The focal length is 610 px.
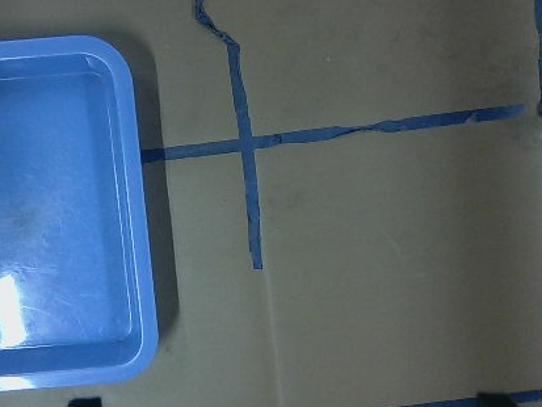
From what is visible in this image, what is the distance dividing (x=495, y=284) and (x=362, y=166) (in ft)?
0.486

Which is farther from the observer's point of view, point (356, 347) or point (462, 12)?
point (356, 347)

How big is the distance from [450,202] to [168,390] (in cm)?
27.8

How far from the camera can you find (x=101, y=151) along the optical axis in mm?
473

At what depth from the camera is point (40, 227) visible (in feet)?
1.573

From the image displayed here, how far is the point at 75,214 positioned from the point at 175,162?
0.296 ft

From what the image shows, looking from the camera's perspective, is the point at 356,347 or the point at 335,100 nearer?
the point at 335,100

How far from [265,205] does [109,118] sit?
140 mm

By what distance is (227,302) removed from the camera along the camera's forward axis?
1.639 ft

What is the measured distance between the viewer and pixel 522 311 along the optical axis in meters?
0.517

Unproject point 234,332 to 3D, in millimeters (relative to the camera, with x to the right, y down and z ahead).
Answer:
(-30, 106, 504)

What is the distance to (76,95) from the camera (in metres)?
0.464

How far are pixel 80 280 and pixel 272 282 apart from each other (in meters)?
0.155

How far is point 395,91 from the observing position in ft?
1.576

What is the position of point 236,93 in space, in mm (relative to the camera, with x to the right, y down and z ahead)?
(-27, -85, 473)

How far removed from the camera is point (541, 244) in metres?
0.508

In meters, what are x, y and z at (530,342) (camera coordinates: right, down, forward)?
(0.216, 0.115, 0.522)

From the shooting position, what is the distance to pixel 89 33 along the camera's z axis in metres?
0.458

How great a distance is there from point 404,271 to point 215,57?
0.229 meters

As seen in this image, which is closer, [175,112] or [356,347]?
[175,112]

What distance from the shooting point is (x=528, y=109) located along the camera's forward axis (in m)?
0.489
